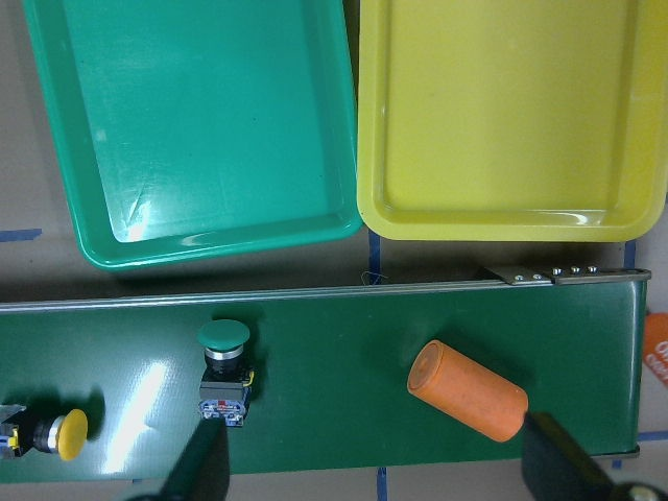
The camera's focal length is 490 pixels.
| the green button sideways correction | 3.9 inches left |
